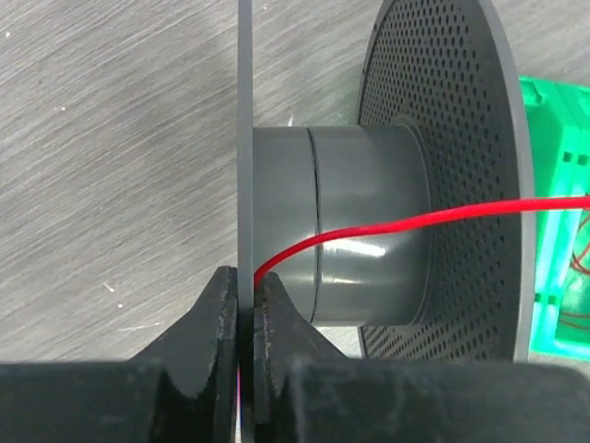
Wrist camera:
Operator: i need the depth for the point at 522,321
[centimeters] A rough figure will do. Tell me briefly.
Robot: Seen from the camera, the point at 522,321 lies at a depth of 12 centimeters.
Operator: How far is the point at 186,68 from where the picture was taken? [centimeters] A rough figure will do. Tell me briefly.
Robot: From the lens, the point at 186,68 is about 39 centimeters away.
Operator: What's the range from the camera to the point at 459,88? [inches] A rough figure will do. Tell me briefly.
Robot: From the lens, the point at 459,88 is about 6 inches away.
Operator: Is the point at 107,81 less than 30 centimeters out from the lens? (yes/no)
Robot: no
